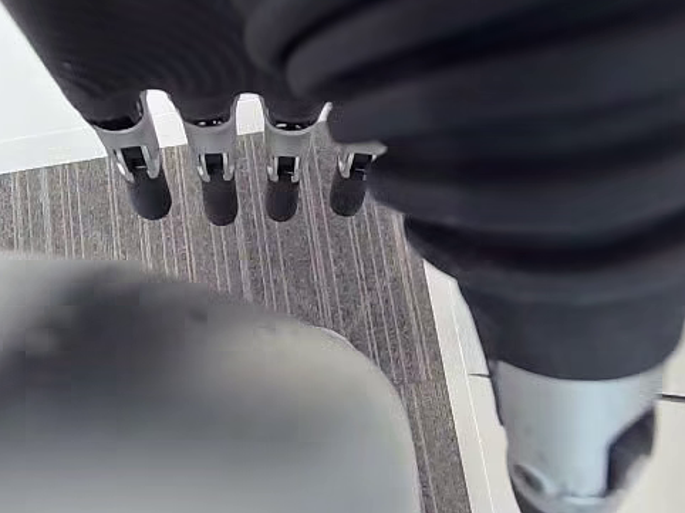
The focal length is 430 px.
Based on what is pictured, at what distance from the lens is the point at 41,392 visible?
8.9 cm

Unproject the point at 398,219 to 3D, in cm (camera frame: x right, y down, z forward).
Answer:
(8.3, -5.5, 64.2)

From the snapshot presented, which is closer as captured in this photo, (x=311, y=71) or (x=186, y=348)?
(x=311, y=71)

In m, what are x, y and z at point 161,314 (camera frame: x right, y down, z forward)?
(-0.050, 0.016, 0.116)

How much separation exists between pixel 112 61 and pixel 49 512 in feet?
0.284

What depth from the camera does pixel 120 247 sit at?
63.0cm

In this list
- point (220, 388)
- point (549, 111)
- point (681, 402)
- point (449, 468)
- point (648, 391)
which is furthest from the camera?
point (449, 468)

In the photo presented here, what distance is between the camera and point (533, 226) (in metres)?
0.066

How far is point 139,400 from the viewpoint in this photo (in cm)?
9.5

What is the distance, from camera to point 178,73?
0.276ft

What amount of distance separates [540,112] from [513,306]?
0.105 ft

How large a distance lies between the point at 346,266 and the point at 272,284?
0.111 metres

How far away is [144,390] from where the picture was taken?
0.318 feet

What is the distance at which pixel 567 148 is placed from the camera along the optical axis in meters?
0.060

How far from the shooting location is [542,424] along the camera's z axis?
8.7 centimetres

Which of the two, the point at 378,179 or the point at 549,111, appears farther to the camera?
the point at 378,179

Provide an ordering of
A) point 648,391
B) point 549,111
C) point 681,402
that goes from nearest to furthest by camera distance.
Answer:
point 549,111
point 648,391
point 681,402

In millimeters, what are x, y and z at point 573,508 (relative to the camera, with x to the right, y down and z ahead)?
(48, 52, 94)

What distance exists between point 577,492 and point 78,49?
13.0cm

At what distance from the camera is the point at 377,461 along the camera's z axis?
0.115 meters

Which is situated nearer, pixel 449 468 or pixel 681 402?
pixel 681 402

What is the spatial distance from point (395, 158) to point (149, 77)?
0.178 feet

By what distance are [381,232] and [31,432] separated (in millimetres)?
571
